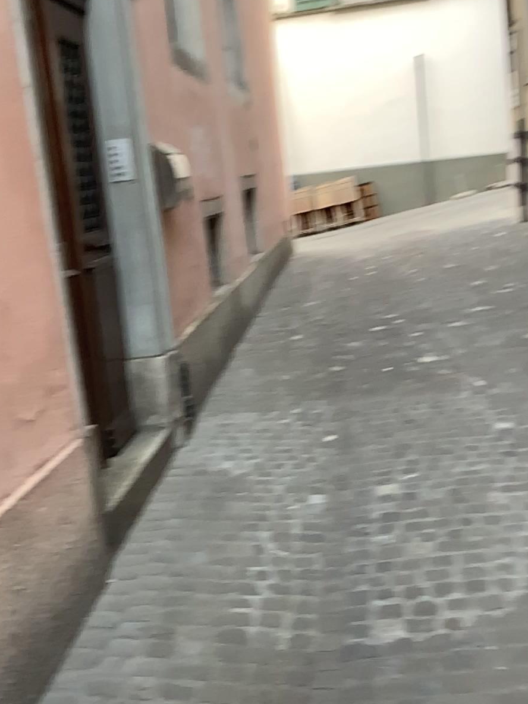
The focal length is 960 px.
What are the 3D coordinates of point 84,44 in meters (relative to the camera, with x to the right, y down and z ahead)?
(-0.77, -1.31, 4.07)

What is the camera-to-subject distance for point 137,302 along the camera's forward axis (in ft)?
14.6

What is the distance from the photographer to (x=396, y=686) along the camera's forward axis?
2.61 metres

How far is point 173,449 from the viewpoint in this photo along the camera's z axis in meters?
4.53

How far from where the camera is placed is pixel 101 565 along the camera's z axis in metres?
3.32

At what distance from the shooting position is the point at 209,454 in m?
4.51

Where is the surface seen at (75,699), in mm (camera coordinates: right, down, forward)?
(-504, 929, 2616)

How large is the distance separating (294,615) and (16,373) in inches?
45.2

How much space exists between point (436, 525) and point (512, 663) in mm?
974

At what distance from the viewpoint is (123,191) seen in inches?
169

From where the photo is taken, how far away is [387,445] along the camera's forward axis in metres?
4.52

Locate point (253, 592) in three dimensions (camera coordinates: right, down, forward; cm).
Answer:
(-3, 79, 319)

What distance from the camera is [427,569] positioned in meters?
3.23

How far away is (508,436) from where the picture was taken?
4.41 m
